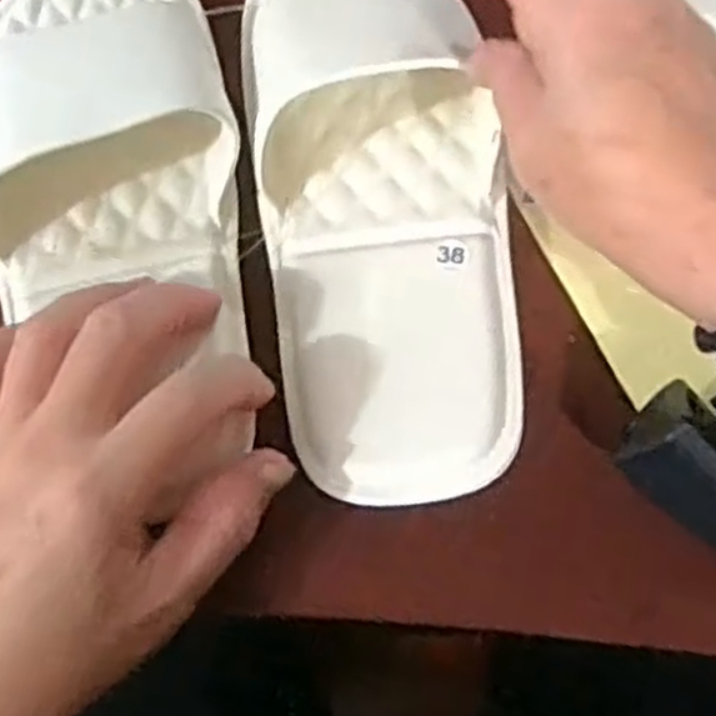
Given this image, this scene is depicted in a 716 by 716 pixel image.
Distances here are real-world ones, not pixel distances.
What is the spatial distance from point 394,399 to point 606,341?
0.081 meters

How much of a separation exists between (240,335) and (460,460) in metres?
0.088

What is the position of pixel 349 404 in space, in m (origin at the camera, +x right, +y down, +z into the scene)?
(-0.003, 0.014, 0.322)

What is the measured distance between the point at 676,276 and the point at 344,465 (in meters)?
0.125

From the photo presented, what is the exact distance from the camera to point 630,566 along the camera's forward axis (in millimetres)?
325

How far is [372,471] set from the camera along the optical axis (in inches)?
12.47

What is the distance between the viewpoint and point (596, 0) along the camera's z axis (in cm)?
24.3

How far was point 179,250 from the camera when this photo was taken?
354 millimetres

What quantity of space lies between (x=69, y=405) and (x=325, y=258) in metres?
0.108

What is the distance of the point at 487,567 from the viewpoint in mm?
325

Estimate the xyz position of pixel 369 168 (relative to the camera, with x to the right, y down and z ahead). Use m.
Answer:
(0.005, -0.073, 0.362)

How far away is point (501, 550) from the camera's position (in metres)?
0.326

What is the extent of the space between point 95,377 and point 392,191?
0.133 m

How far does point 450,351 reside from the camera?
325 millimetres

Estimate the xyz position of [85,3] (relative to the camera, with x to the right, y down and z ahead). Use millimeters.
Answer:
(-114, -149, 389)

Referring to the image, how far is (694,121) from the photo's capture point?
0.783 feet

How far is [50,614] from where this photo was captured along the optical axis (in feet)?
0.863

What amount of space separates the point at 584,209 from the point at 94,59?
0.735ft
